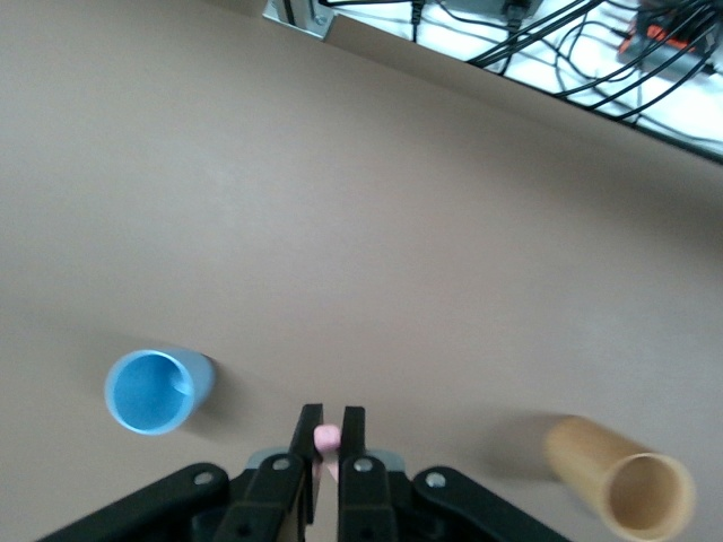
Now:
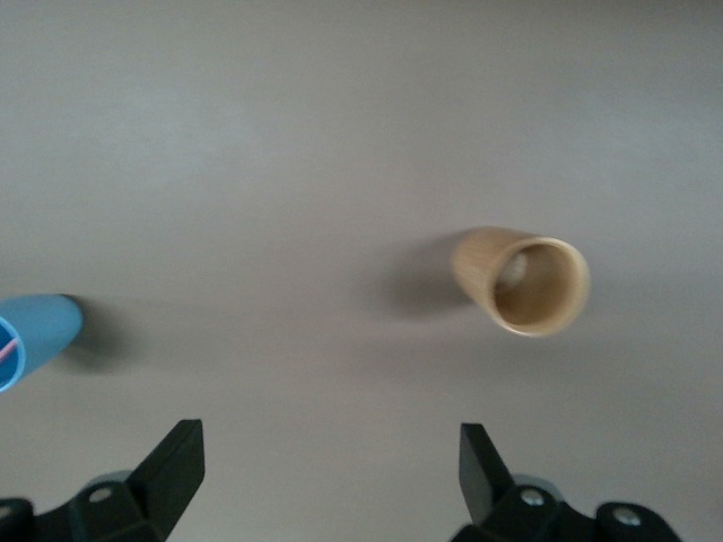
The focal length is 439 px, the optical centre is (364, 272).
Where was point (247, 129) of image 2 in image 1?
[413, 273]
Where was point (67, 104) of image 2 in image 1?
[279, 208]
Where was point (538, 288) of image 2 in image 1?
[629, 491]
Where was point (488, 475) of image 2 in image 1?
on the gripper
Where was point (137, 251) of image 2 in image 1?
[283, 339]
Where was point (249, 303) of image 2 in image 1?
hidden
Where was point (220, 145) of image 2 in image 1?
[387, 278]
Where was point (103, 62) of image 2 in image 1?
[320, 188]
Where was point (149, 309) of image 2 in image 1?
[271, 393]
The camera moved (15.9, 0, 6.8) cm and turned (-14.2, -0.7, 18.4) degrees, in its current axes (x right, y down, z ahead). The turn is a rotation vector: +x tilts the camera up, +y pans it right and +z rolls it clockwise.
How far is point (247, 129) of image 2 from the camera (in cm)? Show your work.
Match in image 1: (413, 273)
Lens distortion: small
Corrected for the turn = (413, 273) rotated by (14.2, 0.7, -18.4) degrees = (400, 147)
Disparity in x = 400 − 247 = 153 px
Pixels from centre = 400 − 364 = 36 px
Depth = (focal length × move right − pixels from centre × move ahead) / disparity = (439 × 15.9 − 36 × 6.8) / 153 = (6980.1 − 244.8) / 153 = 6735.3 / 153 = 44.0 cm
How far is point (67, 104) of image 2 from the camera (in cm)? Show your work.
Match in image 1: (279, 208)
Lens distortion: small
Corrected for the turn = (279, 208) rotated by (14.2, 0.7, -18.4) degrees = (245, 125)
Disparity in x = 245 − 67 = 178 px
Pixels from centre = 245 − 364 = -119 px
Depth = (focal length × move right − pixels from centre × move ahead) / disparity = (439 × 15.9 − (-119) × 6.8) / 178 = (6980.1 − (-809.2)) / 178 = 7789.3 / 178 = 43.8 cm
